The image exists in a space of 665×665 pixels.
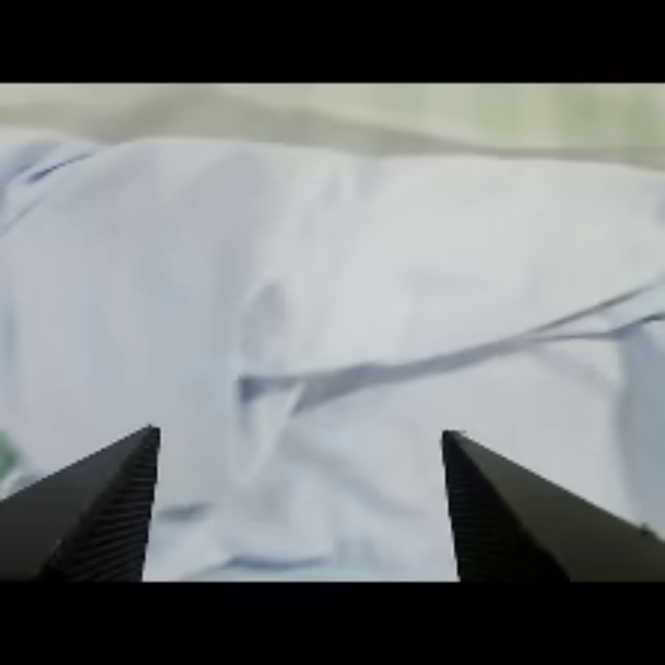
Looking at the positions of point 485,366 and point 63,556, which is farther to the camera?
point 485,366

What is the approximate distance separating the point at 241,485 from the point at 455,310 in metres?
0.16

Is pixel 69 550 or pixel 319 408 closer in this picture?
pixel 69 550

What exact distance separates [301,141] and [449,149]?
10.1cm

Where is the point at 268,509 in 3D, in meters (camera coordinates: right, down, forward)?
(-0.020, 0.082, 0.353)

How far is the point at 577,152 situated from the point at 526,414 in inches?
6.96

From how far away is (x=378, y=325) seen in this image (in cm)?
38.8

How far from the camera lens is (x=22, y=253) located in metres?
0.29

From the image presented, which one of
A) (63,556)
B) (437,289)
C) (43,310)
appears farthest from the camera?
(437,289)

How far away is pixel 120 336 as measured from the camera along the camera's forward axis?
312mm

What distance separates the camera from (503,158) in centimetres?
43.3

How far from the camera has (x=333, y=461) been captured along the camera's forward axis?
0.37 metres

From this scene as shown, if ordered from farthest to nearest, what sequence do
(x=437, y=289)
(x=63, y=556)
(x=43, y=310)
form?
(x=437, y=289) → (x=43, y=310) → (x=63, y=556)

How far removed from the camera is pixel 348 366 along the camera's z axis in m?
0.38

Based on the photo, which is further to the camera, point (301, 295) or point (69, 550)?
point (301, 295)

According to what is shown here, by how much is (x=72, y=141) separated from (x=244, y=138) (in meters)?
0.08

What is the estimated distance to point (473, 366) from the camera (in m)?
0.42

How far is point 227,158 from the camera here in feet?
1.10

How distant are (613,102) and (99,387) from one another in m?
0.40

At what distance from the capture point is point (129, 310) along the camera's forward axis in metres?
0.31

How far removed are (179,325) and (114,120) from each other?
9.3 cm

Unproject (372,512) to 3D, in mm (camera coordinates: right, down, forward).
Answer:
(34, 91, 386)

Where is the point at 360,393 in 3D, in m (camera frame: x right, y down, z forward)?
(0.027, 0.026, 0.383)
